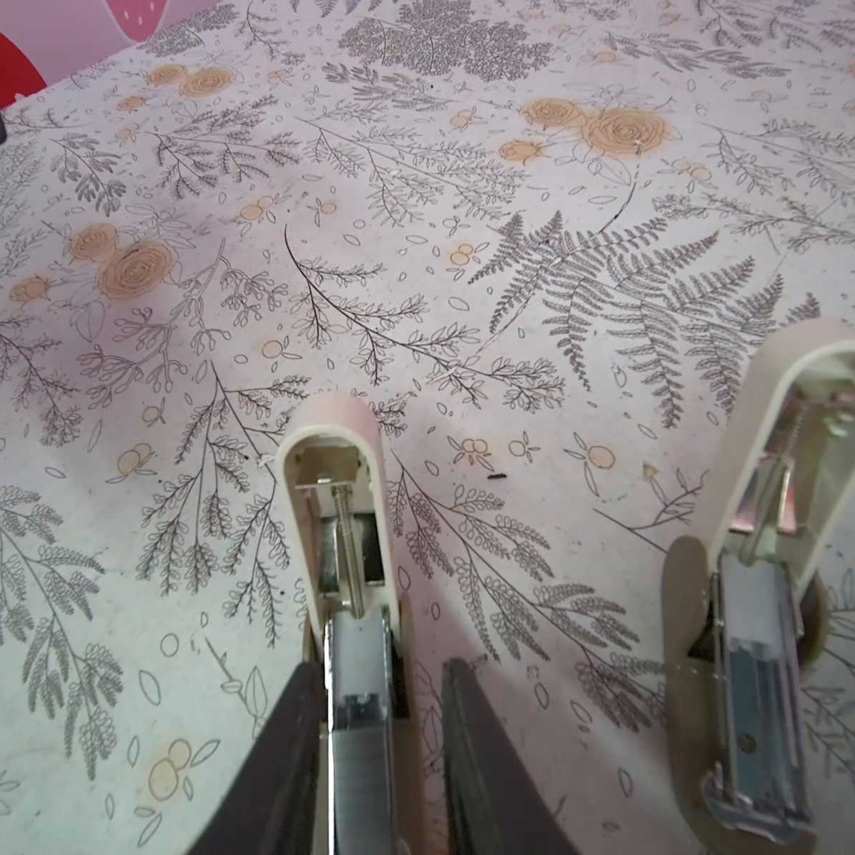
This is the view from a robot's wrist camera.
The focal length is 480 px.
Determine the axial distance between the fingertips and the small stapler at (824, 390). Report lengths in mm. Approx. 27mm.
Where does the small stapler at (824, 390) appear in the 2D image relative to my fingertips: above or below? Above.
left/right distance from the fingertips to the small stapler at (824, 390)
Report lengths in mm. Right 92mm.
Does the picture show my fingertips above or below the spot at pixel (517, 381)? Below.
